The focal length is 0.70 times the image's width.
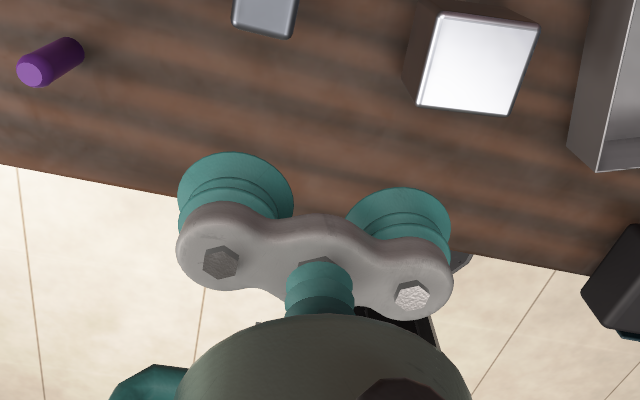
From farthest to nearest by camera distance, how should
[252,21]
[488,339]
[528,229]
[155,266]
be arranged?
[488,339] > [155,266] > [528,229] > [252,21]

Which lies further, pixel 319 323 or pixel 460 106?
pixel 460 106

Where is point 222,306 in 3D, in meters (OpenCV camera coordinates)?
(-0.361, 0.394, 1.686)

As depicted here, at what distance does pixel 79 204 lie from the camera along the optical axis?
4.722 feet

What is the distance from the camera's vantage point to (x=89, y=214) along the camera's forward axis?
1460 mm

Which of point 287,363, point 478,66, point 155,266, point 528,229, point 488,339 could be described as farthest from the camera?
point 488,339

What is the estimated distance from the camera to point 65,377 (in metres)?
1.887

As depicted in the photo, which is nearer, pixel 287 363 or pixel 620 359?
pixel 287 363

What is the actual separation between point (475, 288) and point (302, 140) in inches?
56.66

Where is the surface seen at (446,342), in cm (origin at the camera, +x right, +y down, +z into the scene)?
(50.3, 56.6, 181.1)

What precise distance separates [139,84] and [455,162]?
27.8 cm

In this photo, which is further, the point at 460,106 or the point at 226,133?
the point at 226,133

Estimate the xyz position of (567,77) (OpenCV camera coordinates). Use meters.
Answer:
(0.201, -0.100, 0.370)

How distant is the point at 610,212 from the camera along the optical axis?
442 mm

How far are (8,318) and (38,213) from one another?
21.18 inches

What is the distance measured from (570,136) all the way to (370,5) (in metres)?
0.207

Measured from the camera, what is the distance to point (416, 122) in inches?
15.32

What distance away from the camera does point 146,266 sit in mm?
1578

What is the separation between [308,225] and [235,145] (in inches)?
11.92

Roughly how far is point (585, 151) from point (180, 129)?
33.7 centimetres

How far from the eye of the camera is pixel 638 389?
1993mm

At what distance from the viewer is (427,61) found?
0.299 m

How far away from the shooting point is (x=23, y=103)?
1.229 ft
